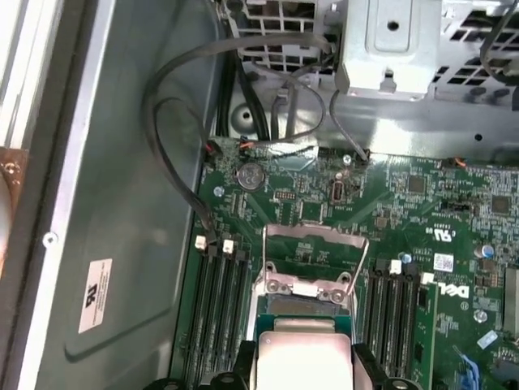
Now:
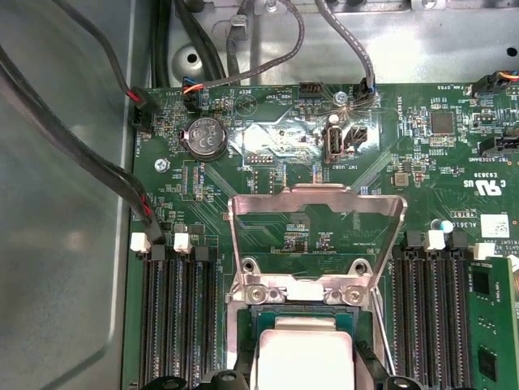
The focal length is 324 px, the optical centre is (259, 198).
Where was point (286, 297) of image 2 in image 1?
[292, 291]
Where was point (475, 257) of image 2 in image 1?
[421, 282]
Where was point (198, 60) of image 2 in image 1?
[250, 117]
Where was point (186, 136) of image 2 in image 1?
[237, 174]
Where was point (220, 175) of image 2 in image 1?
[257, 203]
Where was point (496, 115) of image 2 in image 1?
[456, 184]
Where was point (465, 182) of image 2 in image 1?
[427, 229]
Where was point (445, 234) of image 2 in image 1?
[403, 264]
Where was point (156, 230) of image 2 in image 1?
[213, 236]
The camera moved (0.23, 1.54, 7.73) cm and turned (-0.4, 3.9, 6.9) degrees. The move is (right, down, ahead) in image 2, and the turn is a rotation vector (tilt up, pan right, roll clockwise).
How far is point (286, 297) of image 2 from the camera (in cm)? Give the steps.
Match in image 1: (292, 291)
Lens distortion: small
Without the rotation = (292, 291) rotated by (0.4, -3.9, -6.9) degrees = (281, 285)
Parallax in y = 285 - 297 = -12 px
Pixels from centre = 285 - 198 = 87 px
Depth = (focal length * move down - pixels from centre * move ahead) / parallax = (324 * 1.54 - 87 * 7.73) / (-12) = (498.96 - 672.51) / (-12) = -173.55 / (-12) = 14.5 cm
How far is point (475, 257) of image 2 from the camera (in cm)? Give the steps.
Match in image 1: (421, 282)
Lens distortion: small
Without the rotation = (421, 282) rotated by (0.4, -3.9, -6.9) degrees = (402, 259)
Parallax in x = 402 - 475 = -73 px
Pixels from centre = 402 - 259 = 143 px
Depth = (focal length * move right - pixels from centre * move ahead) / parallax = (324 * 0.23 - 143 * 7.73) / (-73) = (74.52 - 1105.39) / (-73) = -1030.87 / (-73) = 14.1 cm
